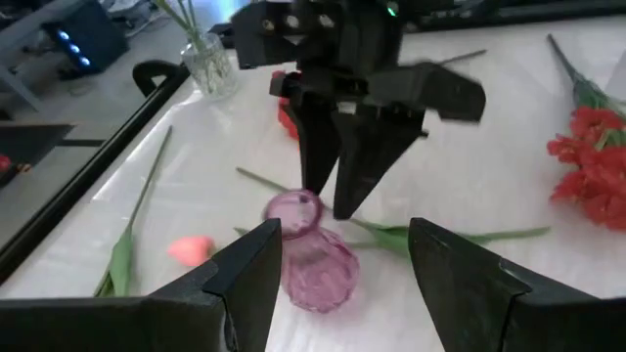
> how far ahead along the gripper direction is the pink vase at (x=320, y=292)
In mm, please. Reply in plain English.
The along-axis distance from the fingertips to the pink vase at (x=320, y=292) works out to 86 millimeters.
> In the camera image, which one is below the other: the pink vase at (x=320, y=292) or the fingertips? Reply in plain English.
In the camera image, the pink vase at (x=320, y=292) is below the fingertips.
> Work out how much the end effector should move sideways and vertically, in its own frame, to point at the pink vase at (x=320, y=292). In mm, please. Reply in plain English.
The in-plane displacement from the gripper axis to the pink vase at (x=320, y=292) amounts to 8 millimeters to the left and 96 millimeters down.
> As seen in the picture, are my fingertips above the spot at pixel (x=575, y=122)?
No.
